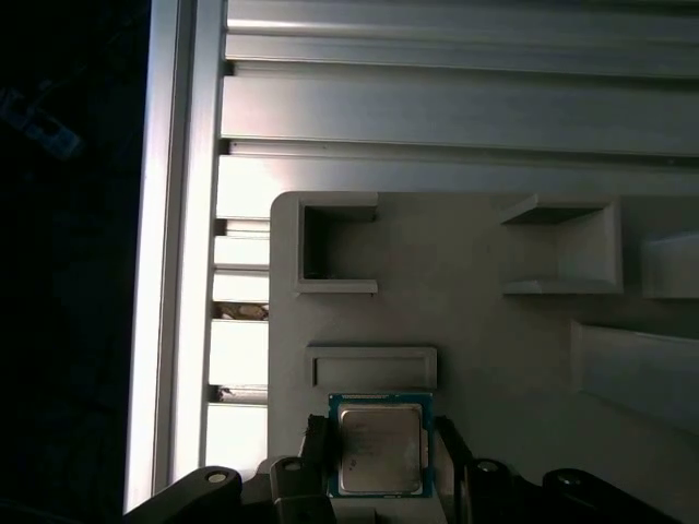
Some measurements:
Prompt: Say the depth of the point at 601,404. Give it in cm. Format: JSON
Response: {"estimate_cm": 20.0}

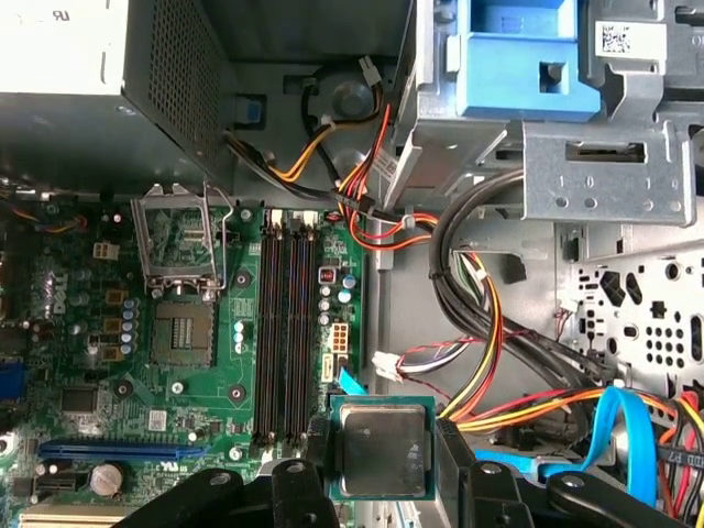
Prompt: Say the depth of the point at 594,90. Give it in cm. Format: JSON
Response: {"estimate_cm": 14.3}

